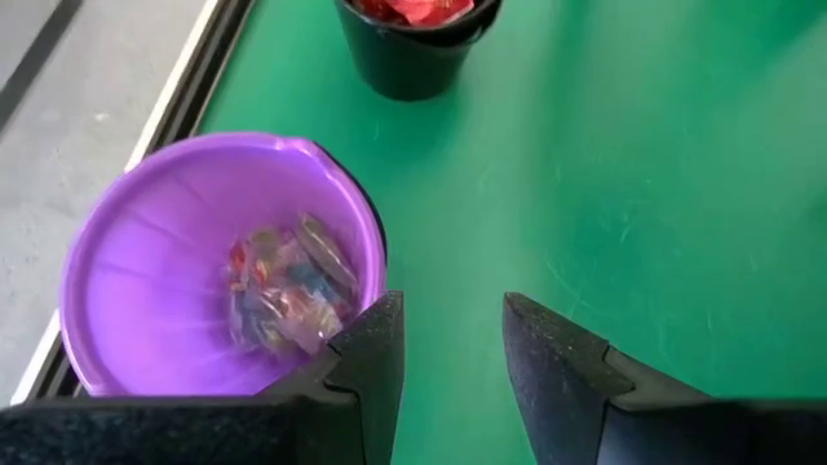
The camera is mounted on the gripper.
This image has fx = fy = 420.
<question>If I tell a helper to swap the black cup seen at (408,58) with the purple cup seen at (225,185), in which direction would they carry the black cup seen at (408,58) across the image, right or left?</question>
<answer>Left</answer>
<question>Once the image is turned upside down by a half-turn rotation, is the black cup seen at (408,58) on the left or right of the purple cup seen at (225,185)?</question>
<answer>Left</answer>
